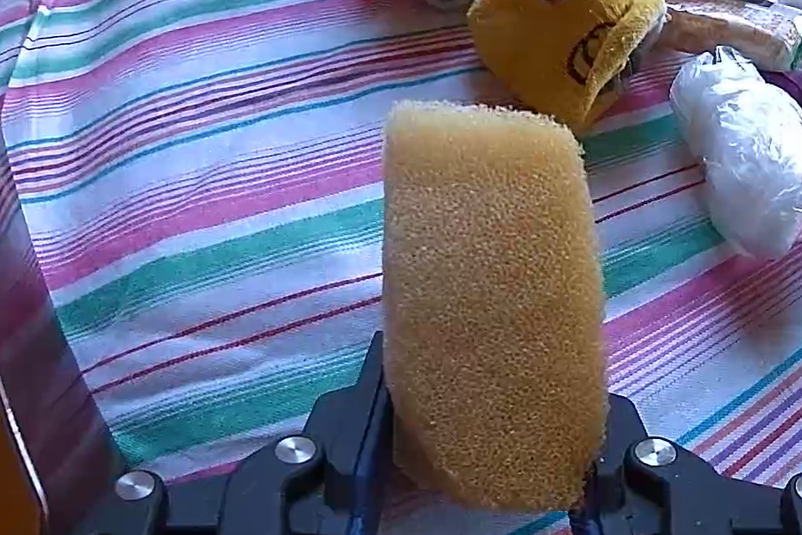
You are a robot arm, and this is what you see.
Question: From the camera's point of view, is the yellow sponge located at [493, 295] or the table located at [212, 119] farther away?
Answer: It's the table.

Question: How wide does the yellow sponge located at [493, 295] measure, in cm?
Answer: My estimate is 3.5 cm.

